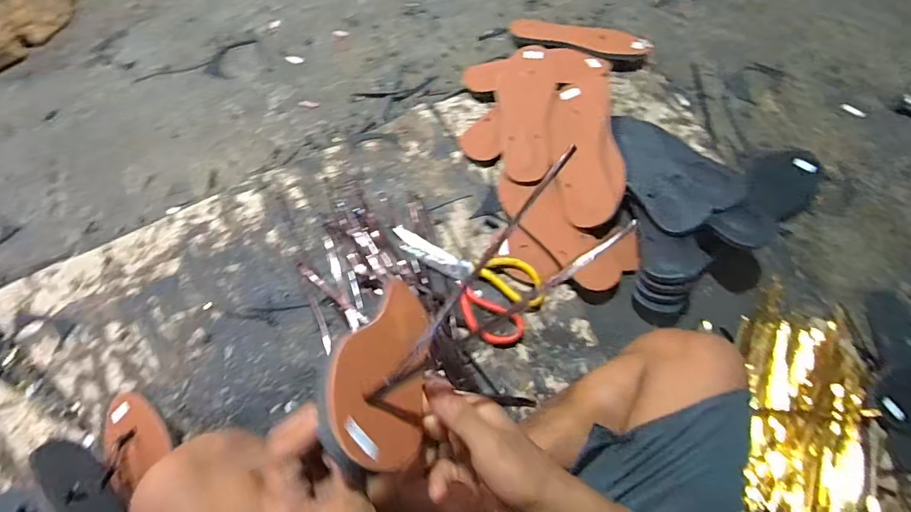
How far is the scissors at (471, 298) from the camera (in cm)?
70.2
